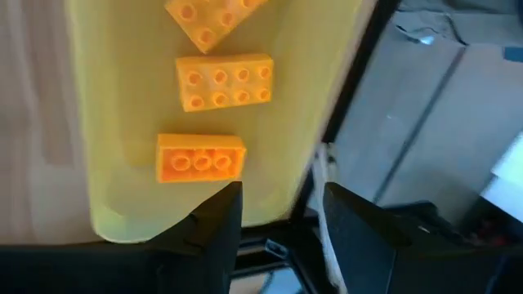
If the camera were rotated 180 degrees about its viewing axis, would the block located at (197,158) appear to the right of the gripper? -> yes
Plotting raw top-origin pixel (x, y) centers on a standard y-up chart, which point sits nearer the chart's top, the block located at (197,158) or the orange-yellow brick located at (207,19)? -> the block
